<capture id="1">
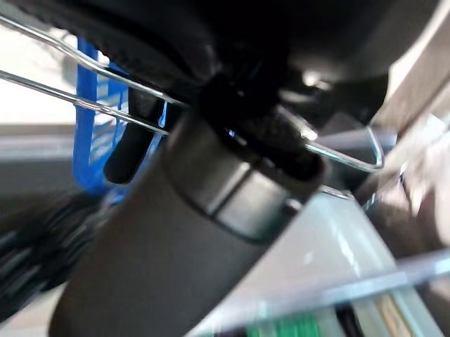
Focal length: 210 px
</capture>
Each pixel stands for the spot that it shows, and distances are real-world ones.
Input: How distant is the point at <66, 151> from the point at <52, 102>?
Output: The point at <66, 151> lies at a distance from the point at <52, 102> of about 147 millimetres.
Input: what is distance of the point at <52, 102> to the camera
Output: From where the picture was taken, the point at <52, 102> is about 551 millimetres away.
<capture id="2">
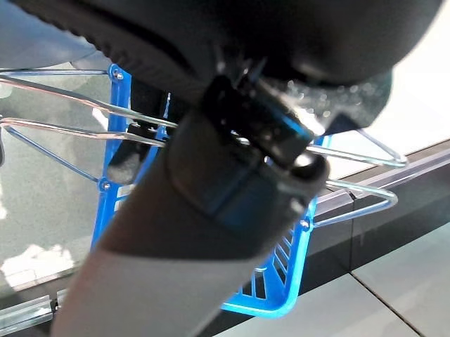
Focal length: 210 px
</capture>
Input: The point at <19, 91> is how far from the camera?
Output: In camera coordinates, the point at <19, 91> has a depth of 425 millimetres.
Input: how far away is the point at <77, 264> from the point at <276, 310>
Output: The direct distance between the point at <276, 310> and the point at <77, 264> works out to 543 millimetres.
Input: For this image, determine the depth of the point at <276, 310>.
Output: The point at <276, 310> sits 275 millimetres from the camera.
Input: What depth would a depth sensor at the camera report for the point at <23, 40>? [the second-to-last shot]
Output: Along the camera's viewing axis, the point at <23, 40> is 448 millimetres out.
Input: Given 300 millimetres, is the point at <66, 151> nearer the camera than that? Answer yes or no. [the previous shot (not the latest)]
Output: no
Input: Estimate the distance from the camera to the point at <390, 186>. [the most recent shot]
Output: Seen from the camera, the point at <390, 186> lies at a depth of 640 millimetres.
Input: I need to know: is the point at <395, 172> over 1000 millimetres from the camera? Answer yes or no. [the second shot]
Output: no
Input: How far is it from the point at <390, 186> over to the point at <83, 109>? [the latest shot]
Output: The actual distance between the point at <390, 186> and the point at <83, 109> is close to 846 millimetres.
